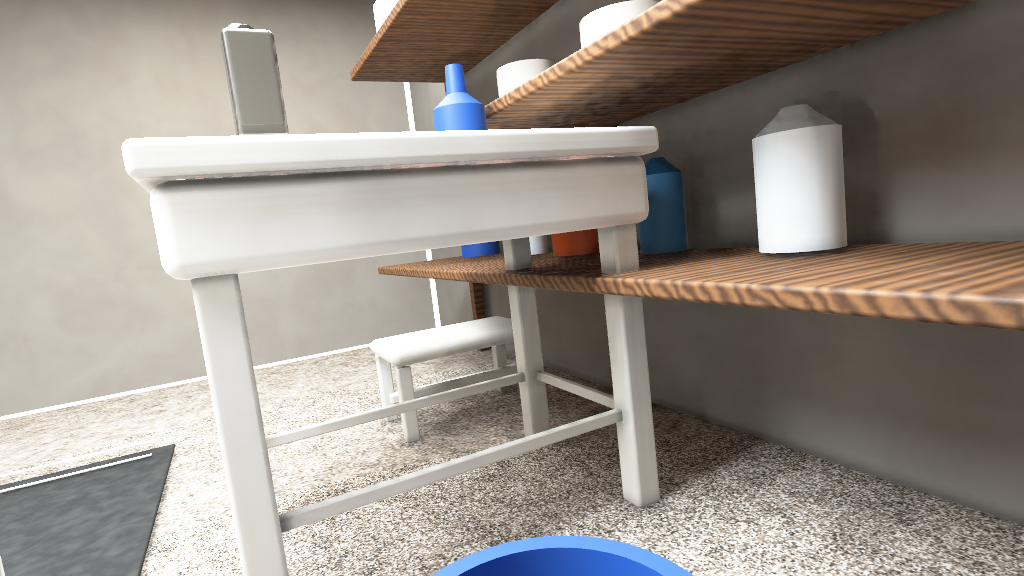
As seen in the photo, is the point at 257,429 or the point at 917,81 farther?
the point at 917,81

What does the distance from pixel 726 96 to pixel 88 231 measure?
353.8cm

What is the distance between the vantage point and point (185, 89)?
3433 millimetres

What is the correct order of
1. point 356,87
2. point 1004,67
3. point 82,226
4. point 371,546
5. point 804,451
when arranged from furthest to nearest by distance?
point 356,87 > point 82,226 > point 804,451 > point 371,546 > point 1004,67

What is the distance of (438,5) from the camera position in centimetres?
211.1

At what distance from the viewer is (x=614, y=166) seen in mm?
1238

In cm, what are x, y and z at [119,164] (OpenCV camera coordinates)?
(-235.7, -74.2, 329.5)

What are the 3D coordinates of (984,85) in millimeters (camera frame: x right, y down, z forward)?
(926, -397, 1075)

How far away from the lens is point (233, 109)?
0.91 metres

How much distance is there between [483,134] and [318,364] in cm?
282.7

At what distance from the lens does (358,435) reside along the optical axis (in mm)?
2114

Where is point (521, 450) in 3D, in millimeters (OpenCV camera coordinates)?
(21, 363, 1226)

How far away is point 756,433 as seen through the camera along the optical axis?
1.69m

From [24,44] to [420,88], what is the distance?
2215 millimetres

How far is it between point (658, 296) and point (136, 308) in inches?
136.10

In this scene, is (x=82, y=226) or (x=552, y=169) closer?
(x=552, y=169)

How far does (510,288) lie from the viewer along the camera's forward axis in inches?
70.56

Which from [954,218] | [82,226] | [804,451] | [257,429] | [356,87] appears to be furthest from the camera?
[356,87]

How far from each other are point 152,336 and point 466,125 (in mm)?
2929

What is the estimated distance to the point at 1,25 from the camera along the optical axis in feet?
9.91

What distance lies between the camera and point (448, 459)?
5.875 feet

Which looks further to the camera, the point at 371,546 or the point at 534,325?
the point at 534,325

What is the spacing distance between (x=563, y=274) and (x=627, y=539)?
63.9cm
